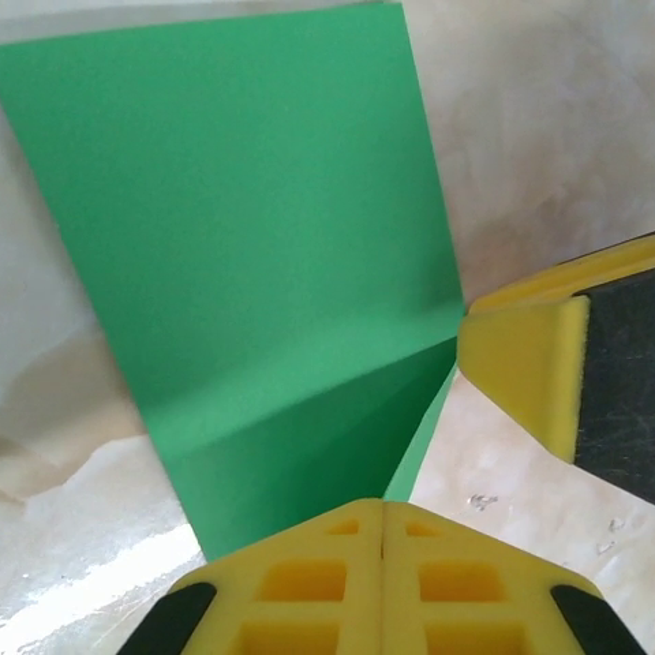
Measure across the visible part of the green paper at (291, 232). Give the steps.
Real size ~ 9.6 cm
Edges: (94, 305), (438, 179)
Apparent size = sqrt((438 - 94)**2 + (305 - 179)**2) = 366 px
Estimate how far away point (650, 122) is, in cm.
20.2
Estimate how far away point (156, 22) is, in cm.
11.2
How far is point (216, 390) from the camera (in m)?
0.130
